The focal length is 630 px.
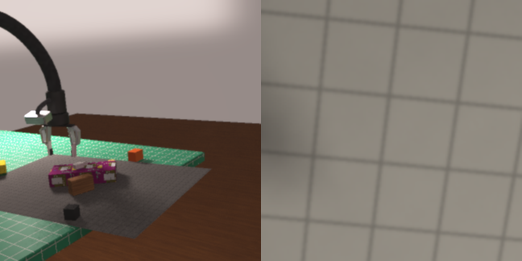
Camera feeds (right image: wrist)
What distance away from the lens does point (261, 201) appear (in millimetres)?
163

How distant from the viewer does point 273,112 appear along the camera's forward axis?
0.521ft

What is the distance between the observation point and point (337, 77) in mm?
159

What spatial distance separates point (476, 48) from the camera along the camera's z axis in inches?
6.36
